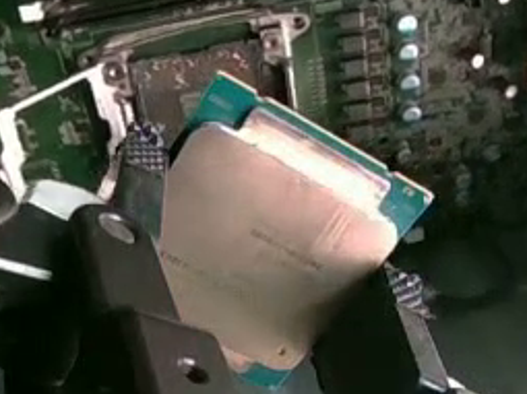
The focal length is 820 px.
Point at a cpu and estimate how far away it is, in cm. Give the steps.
Pixel: (263, 273)
Edges: (163, 181), (346, 289)
Size in pixels = √((346 - 163)² + (289 - 181)²) = 212 px
Physical size ≈ 3.7 cm
Depth = focal length × physical size / size in pixels = 820 × 3.7 / 212 = 14.3 cm
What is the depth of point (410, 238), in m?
0.392
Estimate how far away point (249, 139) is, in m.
0.134
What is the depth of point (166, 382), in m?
0.083
